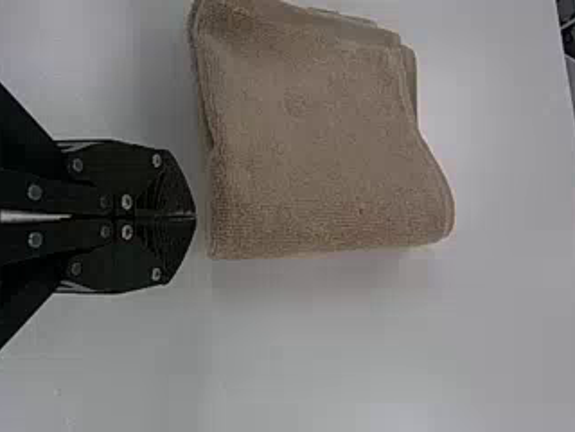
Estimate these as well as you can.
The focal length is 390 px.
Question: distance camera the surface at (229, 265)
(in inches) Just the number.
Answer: 10.3

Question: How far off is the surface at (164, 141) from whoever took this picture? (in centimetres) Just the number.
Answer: 27.2

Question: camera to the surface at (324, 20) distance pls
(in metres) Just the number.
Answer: 0.307

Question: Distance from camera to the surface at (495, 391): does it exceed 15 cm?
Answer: Yes.

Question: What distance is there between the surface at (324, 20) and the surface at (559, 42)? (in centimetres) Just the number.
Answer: 42.8

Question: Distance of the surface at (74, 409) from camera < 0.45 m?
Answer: Yes.

